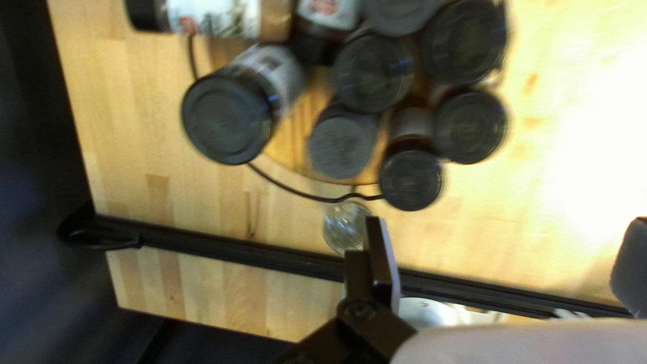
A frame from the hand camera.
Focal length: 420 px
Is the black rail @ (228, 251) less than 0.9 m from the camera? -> Yes.
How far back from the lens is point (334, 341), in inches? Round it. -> About 4 in.
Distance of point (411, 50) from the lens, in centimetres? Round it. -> About 23 cm.
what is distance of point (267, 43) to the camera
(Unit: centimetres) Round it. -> About 31 cm.
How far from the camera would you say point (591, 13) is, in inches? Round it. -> About 12 in.
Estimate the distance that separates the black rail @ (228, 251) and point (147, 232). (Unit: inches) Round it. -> About 4 in.
